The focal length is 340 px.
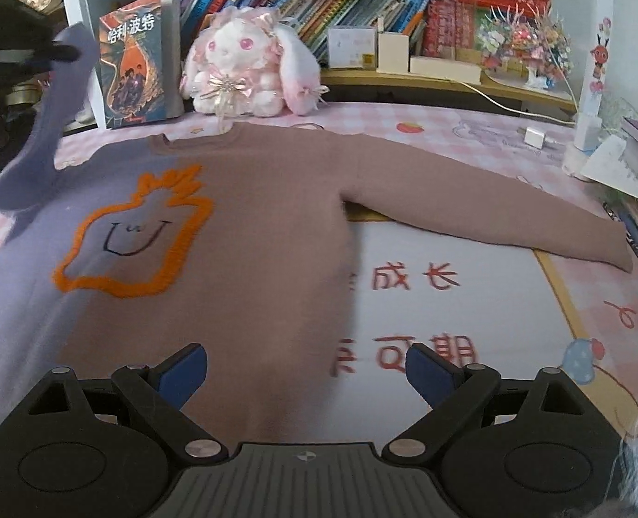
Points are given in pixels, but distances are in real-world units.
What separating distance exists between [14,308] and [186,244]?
0.17 metres

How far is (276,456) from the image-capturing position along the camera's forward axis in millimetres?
53

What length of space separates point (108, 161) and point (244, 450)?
0.44 m

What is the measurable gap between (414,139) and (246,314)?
12.19 inches

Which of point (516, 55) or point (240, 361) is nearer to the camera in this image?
point (240, 361)

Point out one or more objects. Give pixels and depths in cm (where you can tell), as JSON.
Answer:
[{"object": "pink checked table", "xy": [478, 141], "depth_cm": 40.1}, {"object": "sleeve", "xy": [41, 141]}, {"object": "sweater", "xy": [241, 244], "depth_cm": 25.5}, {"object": "white charger", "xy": [537, 137], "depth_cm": 38.8}, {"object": "upright book", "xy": [137, 58], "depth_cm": 44.5}]

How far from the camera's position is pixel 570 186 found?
323 mm

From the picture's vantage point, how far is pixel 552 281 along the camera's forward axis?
0.728ft

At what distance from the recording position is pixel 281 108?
465 millimetres

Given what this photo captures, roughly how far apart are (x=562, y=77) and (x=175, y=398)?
2.358 ft

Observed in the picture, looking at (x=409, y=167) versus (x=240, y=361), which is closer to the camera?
(x=240, y=361)

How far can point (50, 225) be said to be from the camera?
11.59 inches

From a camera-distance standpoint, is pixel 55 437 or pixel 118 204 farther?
pixel 118 204

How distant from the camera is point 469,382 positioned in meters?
0.08

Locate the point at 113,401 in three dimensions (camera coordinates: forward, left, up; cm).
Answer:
(7.3, 5.3, -3.7)

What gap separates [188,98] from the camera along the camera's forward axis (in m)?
0.51

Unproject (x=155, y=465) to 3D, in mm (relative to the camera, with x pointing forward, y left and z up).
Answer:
(47, 28, -36)

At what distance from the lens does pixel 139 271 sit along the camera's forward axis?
0.24 m
